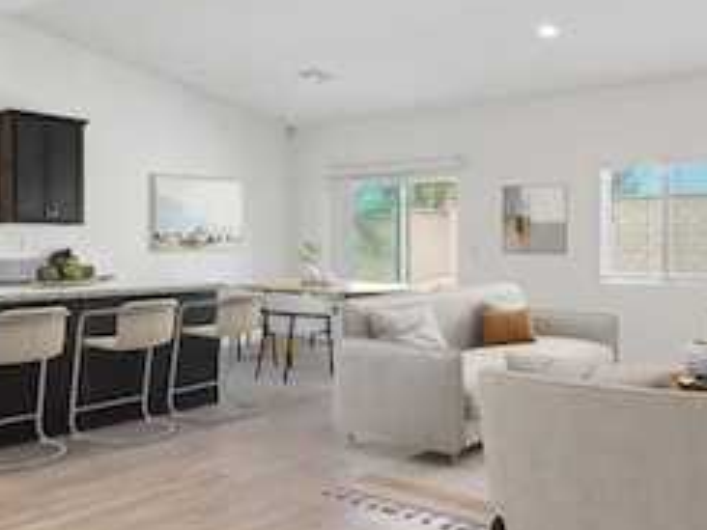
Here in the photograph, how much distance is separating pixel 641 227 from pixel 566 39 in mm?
2046

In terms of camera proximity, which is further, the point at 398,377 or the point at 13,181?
the point at 13,181

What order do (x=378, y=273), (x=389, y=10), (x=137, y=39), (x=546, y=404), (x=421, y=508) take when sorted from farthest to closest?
(x=378, y=273) → (x=137, y=39) → (x=389, y=10) → (x=421, y=508) → (x=546, y=404)

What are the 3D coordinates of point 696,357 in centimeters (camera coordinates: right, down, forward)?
(162, 43, 375)

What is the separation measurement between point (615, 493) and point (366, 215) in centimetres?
786

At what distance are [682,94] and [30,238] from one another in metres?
6.22

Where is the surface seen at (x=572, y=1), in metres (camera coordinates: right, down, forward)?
(1.67, -2.00, 5.98)

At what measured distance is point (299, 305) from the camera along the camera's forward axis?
8.61 m

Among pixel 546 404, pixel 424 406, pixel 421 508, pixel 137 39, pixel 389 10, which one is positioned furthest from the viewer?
pixel 137 39

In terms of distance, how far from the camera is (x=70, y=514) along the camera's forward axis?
3.91m

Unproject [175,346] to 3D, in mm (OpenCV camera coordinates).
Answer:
(-1195, 541, 5902)

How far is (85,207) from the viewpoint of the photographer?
8.49 meters

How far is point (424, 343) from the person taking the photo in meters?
4.84

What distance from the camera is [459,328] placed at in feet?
18.0

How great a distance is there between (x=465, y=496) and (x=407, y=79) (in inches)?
211

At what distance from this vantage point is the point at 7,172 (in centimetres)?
773

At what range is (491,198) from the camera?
879 centimetres

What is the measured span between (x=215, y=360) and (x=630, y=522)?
4.28 m

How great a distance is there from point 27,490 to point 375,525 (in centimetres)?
179

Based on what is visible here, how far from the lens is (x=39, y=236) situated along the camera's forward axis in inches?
320

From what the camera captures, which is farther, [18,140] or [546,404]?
[18,140]

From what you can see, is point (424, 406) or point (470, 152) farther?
point (470, 152)

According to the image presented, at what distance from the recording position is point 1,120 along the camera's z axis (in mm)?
7740
